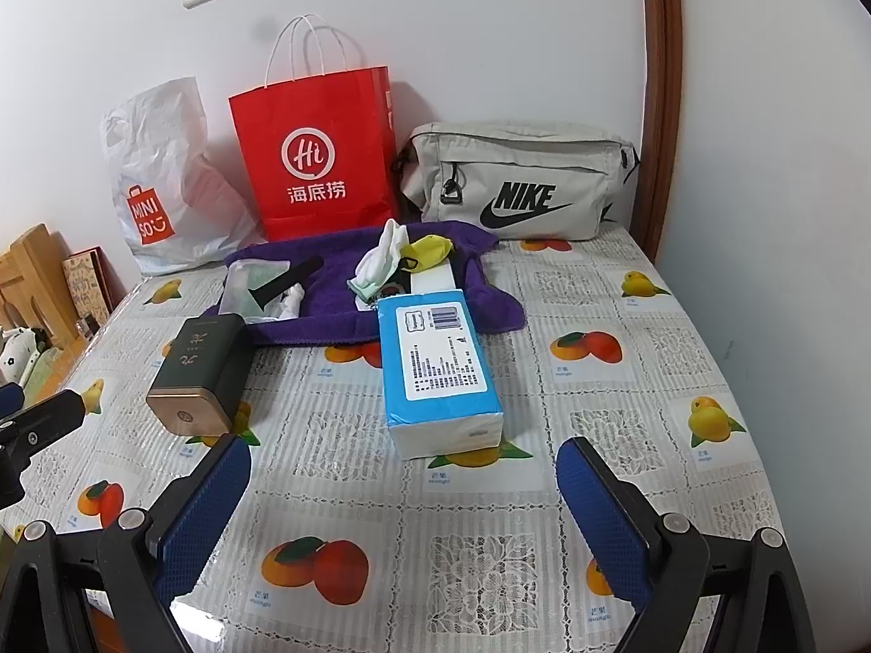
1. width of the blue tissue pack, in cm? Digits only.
8.6
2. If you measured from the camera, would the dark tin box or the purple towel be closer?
dark tin box
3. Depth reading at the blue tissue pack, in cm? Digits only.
31.8
